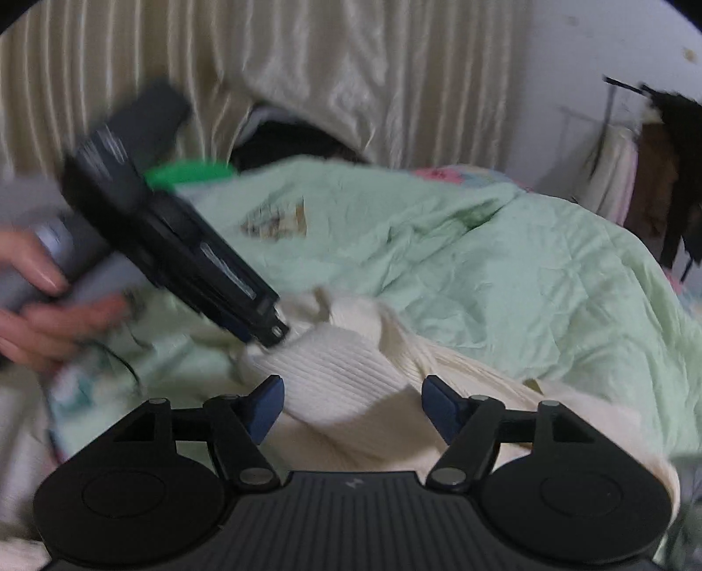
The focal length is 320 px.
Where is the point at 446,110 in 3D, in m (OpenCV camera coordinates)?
(0.403, -0.779, 1.179)

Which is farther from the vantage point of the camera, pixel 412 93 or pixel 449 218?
pixel 412 93

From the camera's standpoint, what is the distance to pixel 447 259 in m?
0.44

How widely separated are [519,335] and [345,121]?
0.78 metres

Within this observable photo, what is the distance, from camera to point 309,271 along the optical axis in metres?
0.42

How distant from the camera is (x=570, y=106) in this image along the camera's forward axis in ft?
3.35

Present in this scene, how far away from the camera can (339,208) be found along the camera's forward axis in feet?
1.84

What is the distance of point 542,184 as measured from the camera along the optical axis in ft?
4.22

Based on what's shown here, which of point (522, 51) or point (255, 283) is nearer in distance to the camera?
point (255, 283)

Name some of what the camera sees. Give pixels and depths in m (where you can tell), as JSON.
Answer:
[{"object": "cream curtain", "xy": [306, 66], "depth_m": 0.777}, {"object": "sweater", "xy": [342, 374]}]

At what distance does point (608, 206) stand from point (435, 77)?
2.726 ft

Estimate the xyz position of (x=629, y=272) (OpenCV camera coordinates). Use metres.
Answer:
(0.474, -0.039, 0.407)

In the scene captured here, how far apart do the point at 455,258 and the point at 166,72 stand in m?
0.92

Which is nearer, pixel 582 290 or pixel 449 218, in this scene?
pixel 582 290

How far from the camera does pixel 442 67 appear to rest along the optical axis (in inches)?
41.94

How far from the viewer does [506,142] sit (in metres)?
1.34

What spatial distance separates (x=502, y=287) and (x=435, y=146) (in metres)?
1.08

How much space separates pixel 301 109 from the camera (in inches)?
32.02
